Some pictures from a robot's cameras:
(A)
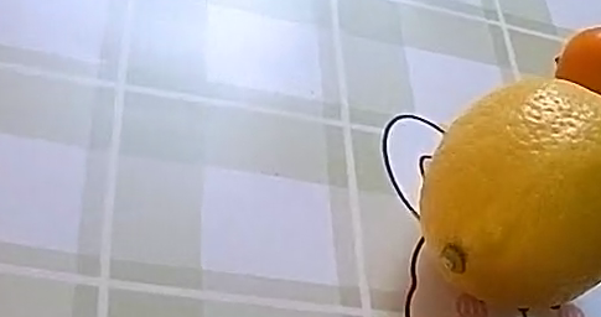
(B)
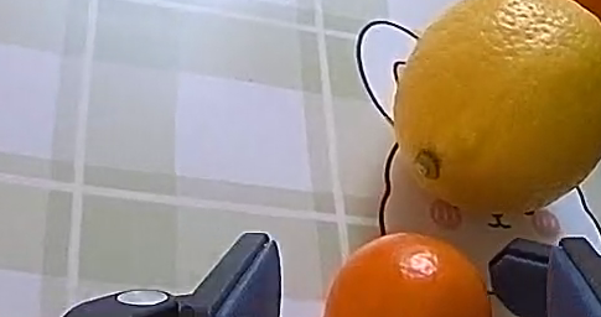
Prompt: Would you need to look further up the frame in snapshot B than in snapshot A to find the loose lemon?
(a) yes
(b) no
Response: a

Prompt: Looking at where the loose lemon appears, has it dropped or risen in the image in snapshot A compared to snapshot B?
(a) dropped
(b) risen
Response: a

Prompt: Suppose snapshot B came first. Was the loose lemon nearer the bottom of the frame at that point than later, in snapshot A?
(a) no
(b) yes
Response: a

